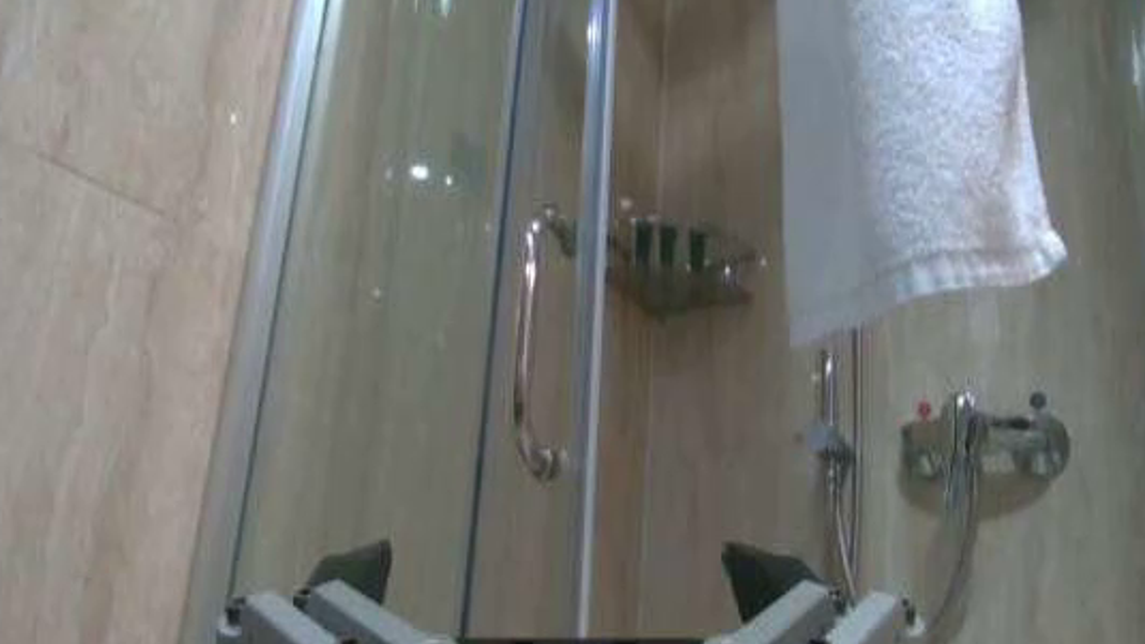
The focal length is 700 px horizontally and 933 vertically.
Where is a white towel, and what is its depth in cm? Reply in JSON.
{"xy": [912, 193], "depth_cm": 33.6}
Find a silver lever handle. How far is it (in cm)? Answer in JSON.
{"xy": [542, 458], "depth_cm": 51.8}
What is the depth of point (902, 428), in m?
1.129
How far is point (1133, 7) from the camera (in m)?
1.025
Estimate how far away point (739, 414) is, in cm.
135.0
